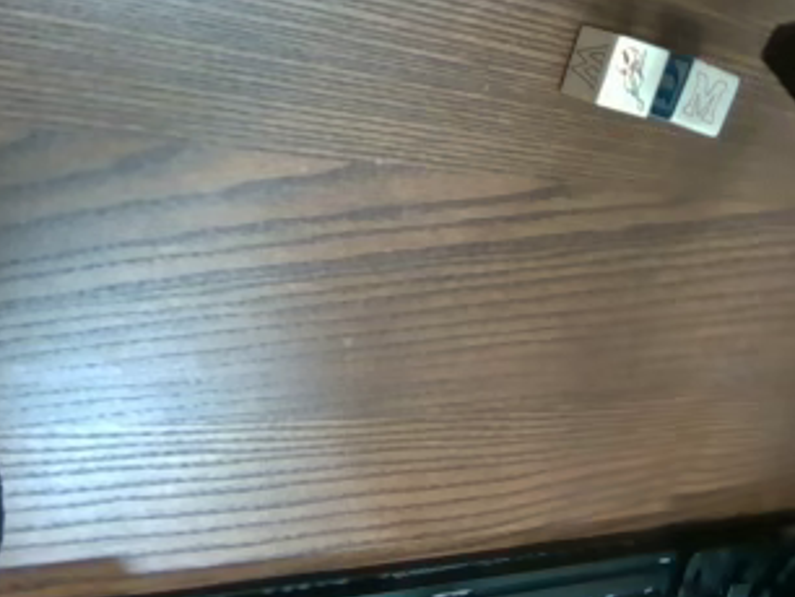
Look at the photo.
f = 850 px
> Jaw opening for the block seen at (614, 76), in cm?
4.0 centimetres.
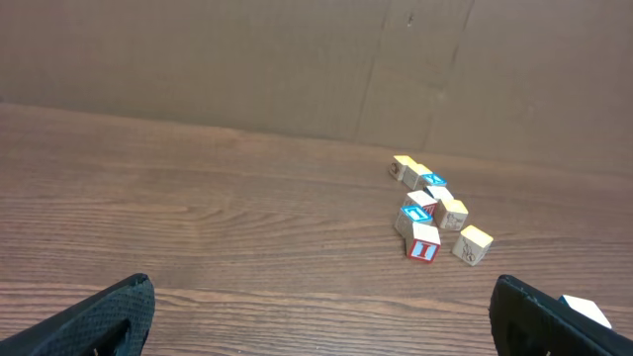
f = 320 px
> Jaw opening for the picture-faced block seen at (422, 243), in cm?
3.5 centimetres.
